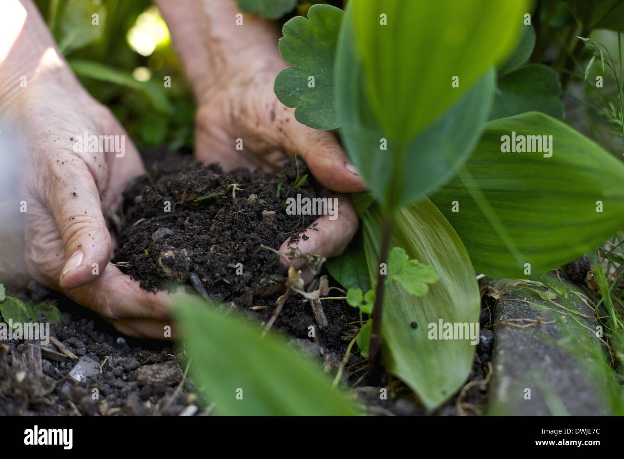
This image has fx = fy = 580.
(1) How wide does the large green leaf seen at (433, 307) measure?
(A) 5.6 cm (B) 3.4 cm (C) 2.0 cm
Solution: A
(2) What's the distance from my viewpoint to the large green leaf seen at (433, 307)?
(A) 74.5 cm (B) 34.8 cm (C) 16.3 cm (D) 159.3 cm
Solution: B
